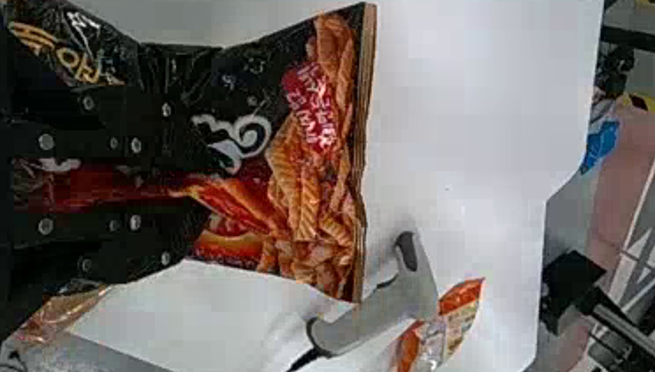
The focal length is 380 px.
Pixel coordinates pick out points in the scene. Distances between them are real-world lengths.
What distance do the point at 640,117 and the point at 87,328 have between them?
11.139 ft

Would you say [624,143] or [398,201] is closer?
[398,201]

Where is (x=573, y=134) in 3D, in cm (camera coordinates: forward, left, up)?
(56.4, -36.8, 7.7)

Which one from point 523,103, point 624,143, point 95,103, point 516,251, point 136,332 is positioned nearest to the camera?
point 95,103

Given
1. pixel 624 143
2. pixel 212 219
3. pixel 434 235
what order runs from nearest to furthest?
pixel 212 219, pixel 434 235, pixel 624 143

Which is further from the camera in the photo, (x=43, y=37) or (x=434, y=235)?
(x=434, y=235)

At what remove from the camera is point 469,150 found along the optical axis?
1.489 ft

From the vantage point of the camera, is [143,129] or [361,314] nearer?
[143,129]

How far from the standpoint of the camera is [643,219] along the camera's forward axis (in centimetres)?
422.2

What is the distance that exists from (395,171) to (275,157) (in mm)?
242

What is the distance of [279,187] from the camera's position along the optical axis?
0.19m

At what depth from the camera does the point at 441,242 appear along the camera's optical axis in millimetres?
538

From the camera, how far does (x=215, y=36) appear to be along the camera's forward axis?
10.09 inches

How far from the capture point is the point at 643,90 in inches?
84.04

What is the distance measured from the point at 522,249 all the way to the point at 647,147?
3212 mm

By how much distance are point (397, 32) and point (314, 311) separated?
365 millimetres

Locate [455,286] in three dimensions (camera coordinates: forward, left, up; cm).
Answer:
(64.8, -21.8, -17.1)

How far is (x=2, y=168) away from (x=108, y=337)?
12.79 inches

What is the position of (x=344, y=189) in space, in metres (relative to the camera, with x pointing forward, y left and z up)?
(0.195, -0.009, -0.002)

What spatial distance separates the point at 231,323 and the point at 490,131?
38.0 centimetres

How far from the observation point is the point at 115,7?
0.749 feet

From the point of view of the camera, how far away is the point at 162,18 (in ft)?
0.79

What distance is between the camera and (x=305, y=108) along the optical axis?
0.18 meters
